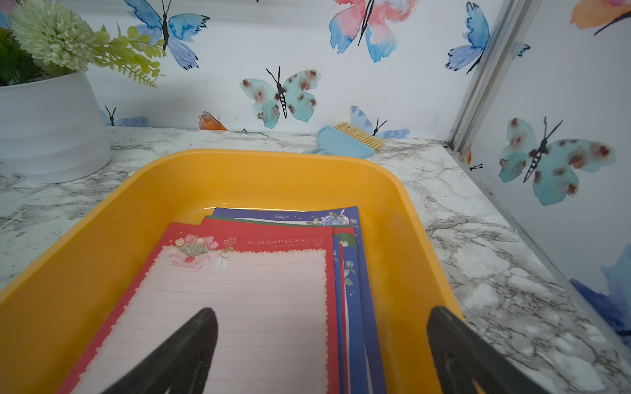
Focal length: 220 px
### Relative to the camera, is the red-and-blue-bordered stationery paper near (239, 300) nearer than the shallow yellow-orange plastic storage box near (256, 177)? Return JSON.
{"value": true}

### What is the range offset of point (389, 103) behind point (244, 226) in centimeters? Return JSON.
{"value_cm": 20.1}

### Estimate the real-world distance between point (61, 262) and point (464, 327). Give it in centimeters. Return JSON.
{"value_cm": 20.8}

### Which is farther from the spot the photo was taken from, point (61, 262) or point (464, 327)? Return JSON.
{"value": "point (61, 262)"}

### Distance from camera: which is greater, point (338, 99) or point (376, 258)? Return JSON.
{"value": "point (338, 99)"}

